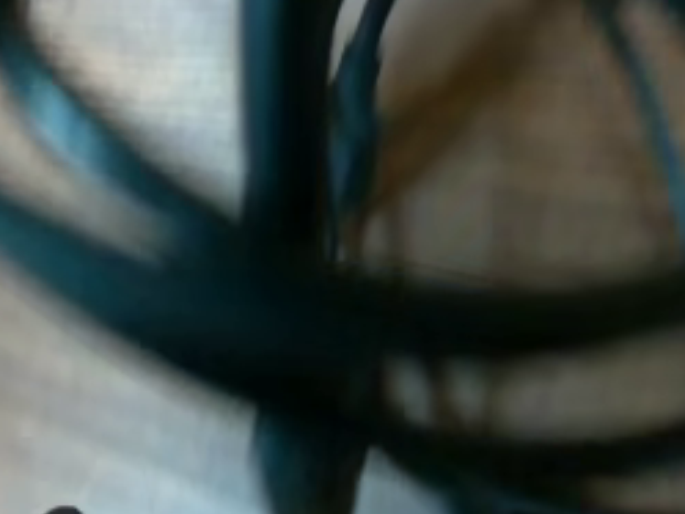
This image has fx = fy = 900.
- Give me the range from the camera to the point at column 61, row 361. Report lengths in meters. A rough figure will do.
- 0.23 meters
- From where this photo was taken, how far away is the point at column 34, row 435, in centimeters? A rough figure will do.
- 24 centimeters
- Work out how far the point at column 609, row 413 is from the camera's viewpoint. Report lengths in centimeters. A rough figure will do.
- 16 centimeters
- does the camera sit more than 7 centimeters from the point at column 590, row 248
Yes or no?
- yes
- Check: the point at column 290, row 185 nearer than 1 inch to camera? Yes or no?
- no
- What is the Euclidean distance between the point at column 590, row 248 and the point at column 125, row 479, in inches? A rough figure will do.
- 5 inches
